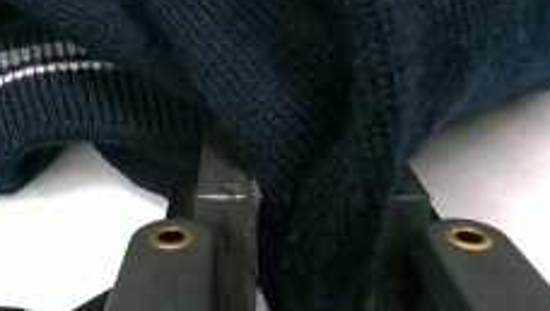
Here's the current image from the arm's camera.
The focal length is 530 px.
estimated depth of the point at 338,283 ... 8.2 centimeters
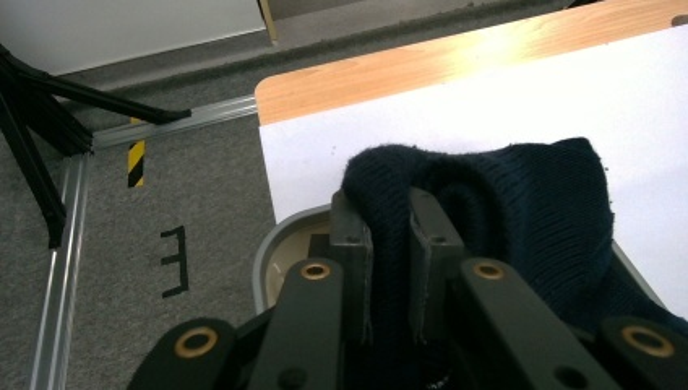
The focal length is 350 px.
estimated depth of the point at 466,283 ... 6.8 centimeters
